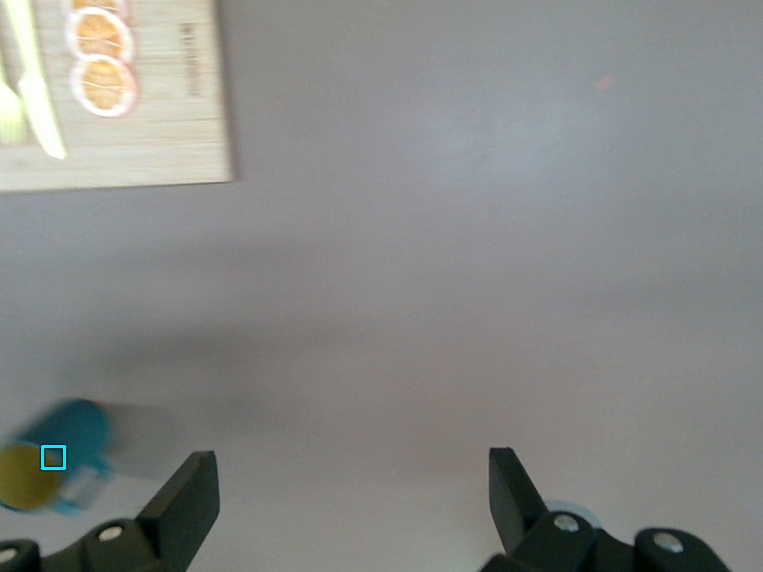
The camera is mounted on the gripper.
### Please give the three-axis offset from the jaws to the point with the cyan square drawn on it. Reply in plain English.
0.316 metres to the left, 0.141 metres down and 0.279 metres forward, gripper frame.

